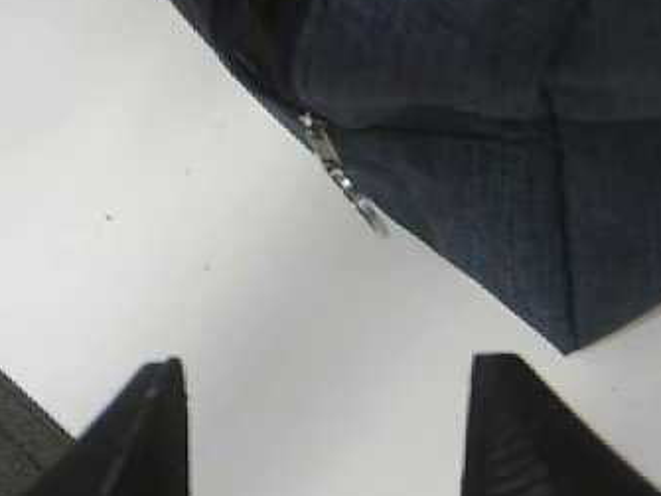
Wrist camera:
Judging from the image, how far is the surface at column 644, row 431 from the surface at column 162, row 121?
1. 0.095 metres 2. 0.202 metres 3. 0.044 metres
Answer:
2.
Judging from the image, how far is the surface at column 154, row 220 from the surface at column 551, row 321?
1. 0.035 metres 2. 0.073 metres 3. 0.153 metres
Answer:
3.
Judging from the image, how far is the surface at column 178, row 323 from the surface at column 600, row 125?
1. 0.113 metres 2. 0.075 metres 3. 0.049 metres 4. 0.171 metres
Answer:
4.
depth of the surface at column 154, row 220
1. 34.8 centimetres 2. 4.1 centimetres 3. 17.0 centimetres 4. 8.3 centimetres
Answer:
1.
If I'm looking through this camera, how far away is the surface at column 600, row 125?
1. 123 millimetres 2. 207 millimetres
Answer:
2.
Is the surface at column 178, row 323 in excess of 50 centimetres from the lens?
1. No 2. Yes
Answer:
1.
